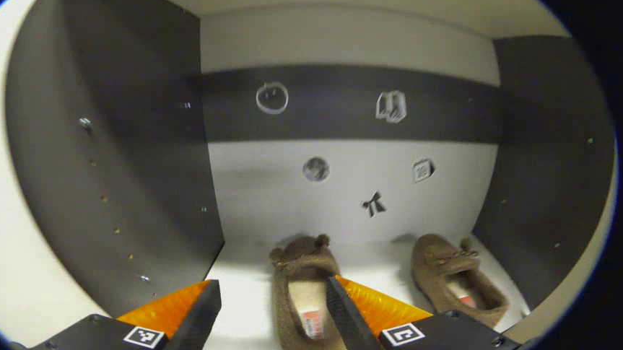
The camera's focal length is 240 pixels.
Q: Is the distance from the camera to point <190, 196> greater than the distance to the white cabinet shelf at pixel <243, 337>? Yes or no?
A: yes
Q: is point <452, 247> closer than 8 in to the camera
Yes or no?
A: no
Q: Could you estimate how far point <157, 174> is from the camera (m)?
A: 0.193 m
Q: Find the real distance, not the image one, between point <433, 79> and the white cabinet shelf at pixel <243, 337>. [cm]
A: 46.7 cm
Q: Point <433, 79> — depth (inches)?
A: 11.2 in
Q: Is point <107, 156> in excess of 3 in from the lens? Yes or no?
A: yes
